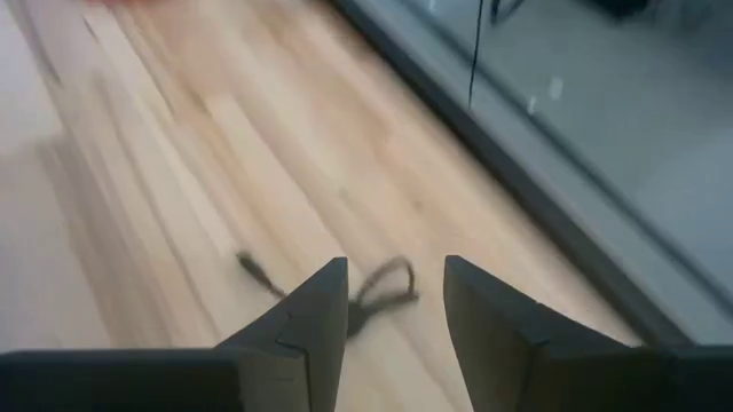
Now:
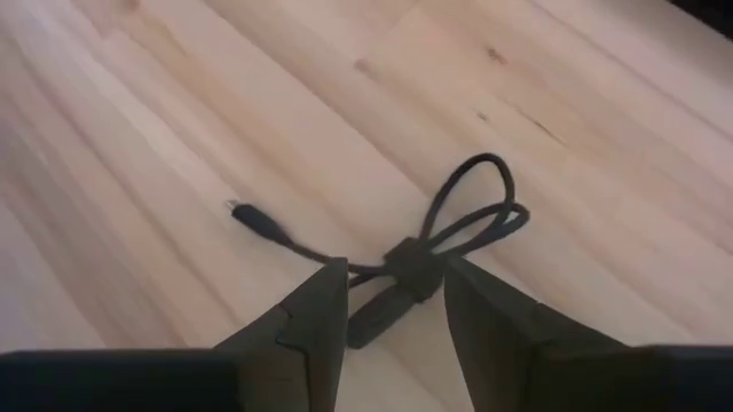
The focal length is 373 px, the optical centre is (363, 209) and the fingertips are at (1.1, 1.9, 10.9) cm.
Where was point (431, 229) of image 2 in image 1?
[363, 297]
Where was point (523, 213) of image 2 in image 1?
[417, 298]
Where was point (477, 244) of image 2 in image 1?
[386, 311]
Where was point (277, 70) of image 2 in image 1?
[290, 180]
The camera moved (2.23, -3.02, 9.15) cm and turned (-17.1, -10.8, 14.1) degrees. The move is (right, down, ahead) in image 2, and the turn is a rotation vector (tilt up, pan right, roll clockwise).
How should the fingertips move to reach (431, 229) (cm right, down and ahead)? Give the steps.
Same point in image 1: (363, 297)
Lens distortion: small
Corrected for the turn = (363, 297) rotated by (17.1, 10.8, -14.1) degrees = (441, 174)
Parallax in y = 174 − 229 = -55 px
Pixels from centre = 174 − 209 = -35 px
Depth = (focal length × move down − pixels from centre × move ahead) ÷ parallax = (373 × (-3.02) − (-35) × 9.15) ÷ (-55) = (-1126.46 − (-320.25)) ÷ (-55) = -806.21 ÷ (-55) = 14.7 cm
Right of the camera = (x − centre x) × depth ÷ focal length = (431 − 363) × 14.7 ÷ 373 = 2.7 cm
Down from the camera = (y − centre y) × depth ÷ focal length = (229 − 209) × 14.7 ÷ 373 = 0.8 cm
Offset = (right, down, depth) − fingertips = (2.7, 0.8, 14.7) − (1.1, 1.9, 10.9) = (1.6, -1.1, 3.8) cm
Between the fingers? no
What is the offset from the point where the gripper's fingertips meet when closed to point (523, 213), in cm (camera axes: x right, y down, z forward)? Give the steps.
Same point in image 1: (417, 298)
Lens distortion: small
Corrected for the turn = (417, 298) rotated by (17.1, 10.8, -14.1) degrees = (497, 162)
Parallax in y = 162 − 213 = -51 px
Pixels from centre = 162 − 209 = -47 px
Depth = (focal length × move down − pixels from centre × move ahead) ÷ parallax = (373 × (-3.02) − (-47) × 9.15) ÷ (-51) = (-1126.46 − (-430.05)) ÷ (-51) = -696.41 ÷ (-51) = 13.7 cm
Right of the camera = (x − centre x) × depth ÷ focal length = (523 − 363) × 13.7 ÷ 373 = 5.9 cm
Down from the camera = (y − centre y) × depth ÷ focal length = (213 − 209) × 13.7 ÷ 373 = 0.1 cm
Offset = (right, down, depth) − fingertips = (5.9, 0.1, 13.7) − (1.1, 1.9, 10.9) = (4.8, -1.8, 2.8) cm
Between the fingers? no
